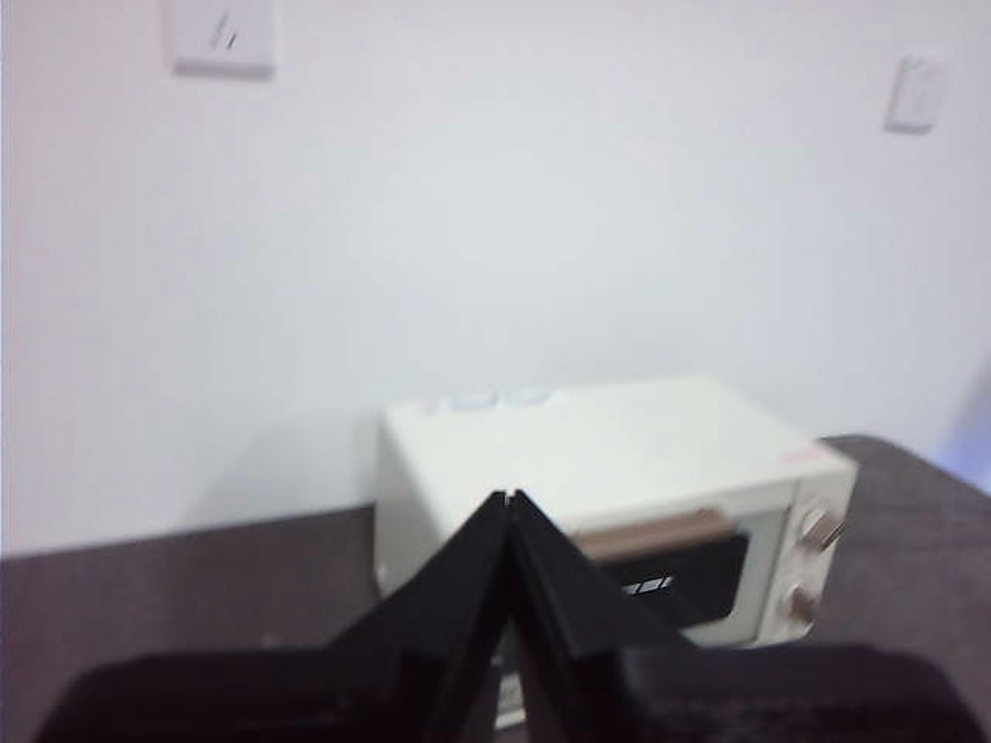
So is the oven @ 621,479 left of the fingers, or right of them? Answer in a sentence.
Horizontally, the oven @ 621,479 is offset from the gripper to the right.
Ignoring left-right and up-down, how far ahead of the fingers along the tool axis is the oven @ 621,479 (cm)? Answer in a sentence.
Looking down the gripper's axis, the fingertips are behind the oven @ 621,479 by 37.1 centimetres.
